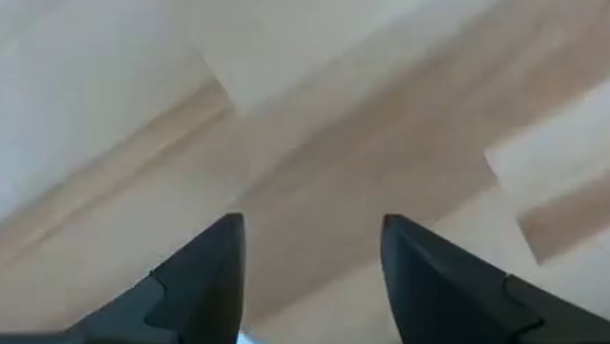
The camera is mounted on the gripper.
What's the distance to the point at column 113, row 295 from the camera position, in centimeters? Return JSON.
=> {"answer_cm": 13.2}
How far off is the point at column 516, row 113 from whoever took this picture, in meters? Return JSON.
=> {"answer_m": 0.125}
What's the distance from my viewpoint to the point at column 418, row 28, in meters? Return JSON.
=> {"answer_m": 0.113}
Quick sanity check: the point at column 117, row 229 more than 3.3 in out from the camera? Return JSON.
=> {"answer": true}
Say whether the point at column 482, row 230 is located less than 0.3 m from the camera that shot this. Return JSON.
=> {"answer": true}
